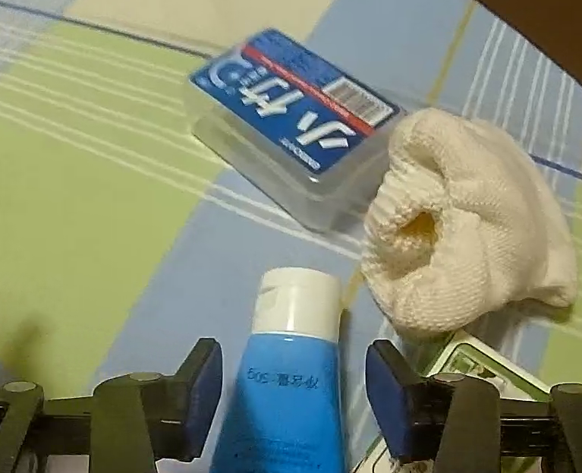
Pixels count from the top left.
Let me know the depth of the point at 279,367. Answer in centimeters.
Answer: approximately 16.7 cm
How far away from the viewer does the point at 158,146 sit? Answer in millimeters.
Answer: approximately 244 mm
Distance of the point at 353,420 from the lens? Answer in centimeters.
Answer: approximately 18.1 cm
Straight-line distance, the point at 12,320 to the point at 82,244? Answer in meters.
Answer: approximately 0.042 m
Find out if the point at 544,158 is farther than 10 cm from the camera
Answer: yep
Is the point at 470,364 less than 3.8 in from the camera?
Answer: nope
